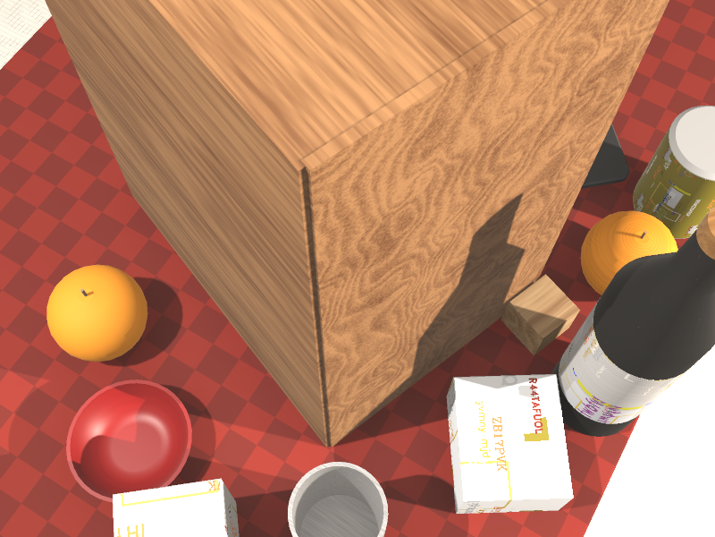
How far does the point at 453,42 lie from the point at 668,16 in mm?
650

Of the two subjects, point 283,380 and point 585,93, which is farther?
point 283,380

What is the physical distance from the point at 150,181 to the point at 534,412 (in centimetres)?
34.3

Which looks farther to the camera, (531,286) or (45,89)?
(45,89)

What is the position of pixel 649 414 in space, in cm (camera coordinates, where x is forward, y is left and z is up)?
(147.8, -49.5, -24.8)

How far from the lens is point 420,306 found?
1.866ft

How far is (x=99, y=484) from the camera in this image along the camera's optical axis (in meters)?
0.69

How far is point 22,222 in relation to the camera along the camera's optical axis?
2.632ft

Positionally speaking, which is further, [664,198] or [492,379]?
[664,198]

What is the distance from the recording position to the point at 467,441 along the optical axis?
663 millimetres

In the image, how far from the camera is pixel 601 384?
2.050 ft

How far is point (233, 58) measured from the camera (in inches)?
13.77

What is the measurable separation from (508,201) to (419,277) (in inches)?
2.74

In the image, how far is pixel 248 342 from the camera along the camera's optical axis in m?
0.73

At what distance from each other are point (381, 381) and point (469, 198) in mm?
227

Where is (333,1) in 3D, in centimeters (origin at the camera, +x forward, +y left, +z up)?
(36.3, 1.0, 11.1)

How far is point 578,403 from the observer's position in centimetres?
67.7
